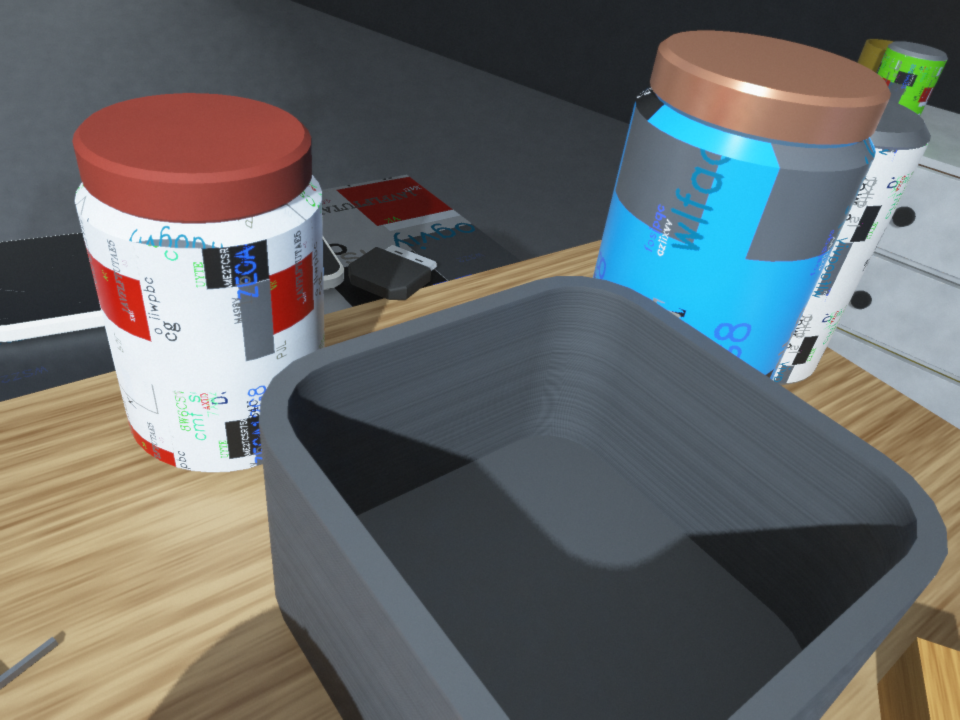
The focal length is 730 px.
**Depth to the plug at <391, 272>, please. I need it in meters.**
Depth: 0.368 m.

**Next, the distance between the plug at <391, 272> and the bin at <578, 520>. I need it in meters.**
Estimated: 0.168 m.

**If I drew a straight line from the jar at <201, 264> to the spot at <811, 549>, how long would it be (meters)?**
Approximately 0.197 m.

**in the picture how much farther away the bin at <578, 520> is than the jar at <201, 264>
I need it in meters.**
I'd say 0.055 m.

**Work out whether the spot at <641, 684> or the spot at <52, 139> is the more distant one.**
The spot at <52, 139> is the more distant one.

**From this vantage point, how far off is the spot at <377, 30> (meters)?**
3.620 m.

